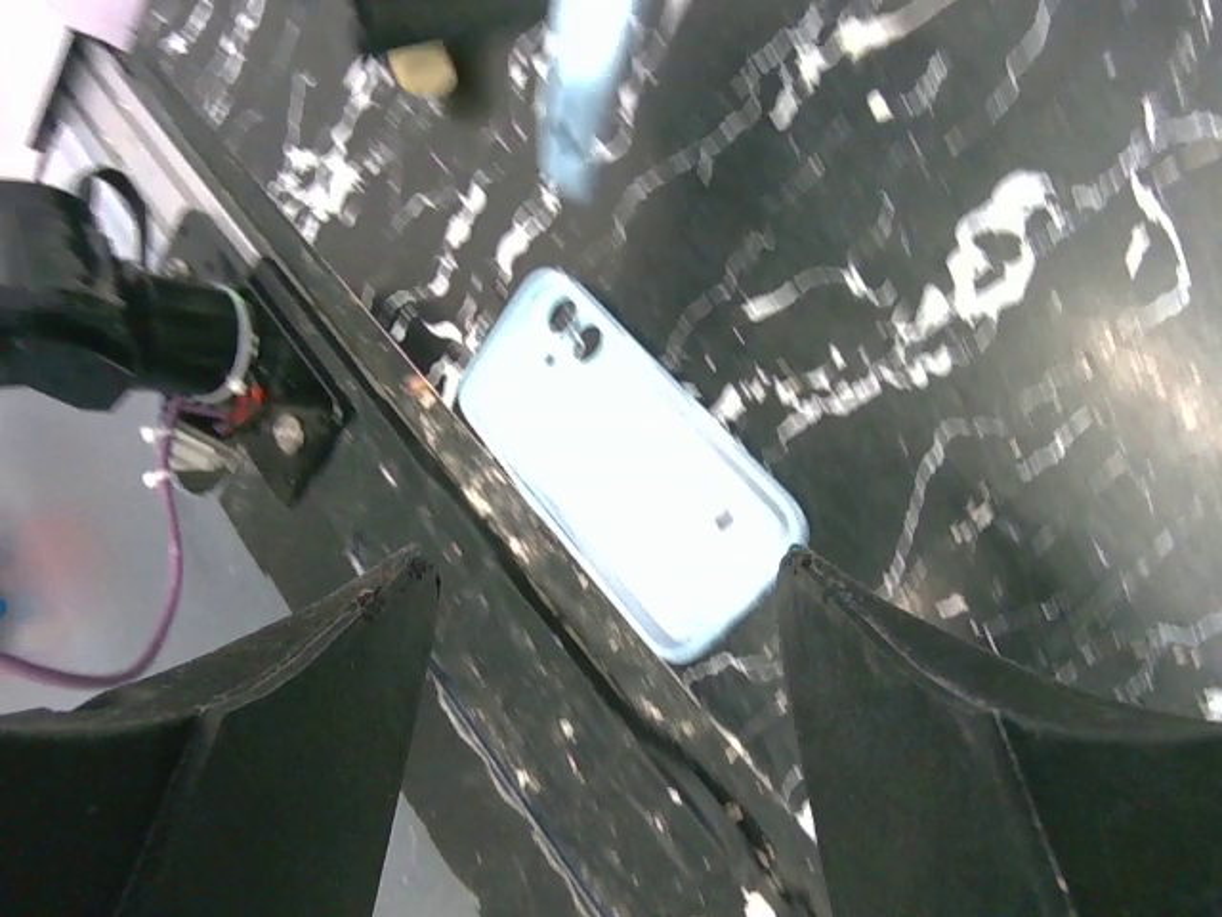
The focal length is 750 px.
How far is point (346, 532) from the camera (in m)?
0.380
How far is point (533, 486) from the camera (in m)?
0.309
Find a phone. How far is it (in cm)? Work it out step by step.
Pixel: (680, 526)
Opposite edges: (552, 530), (689, 393)
Apparent size = sqrt((689 - 552)**2 + (530 - 393)**2) = 194 px
True size ~ 7.7 cm
Depth = focal length * true size / apparent size = 750 * 7.7 / 194 = 29.8 cm
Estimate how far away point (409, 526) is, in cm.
36.0
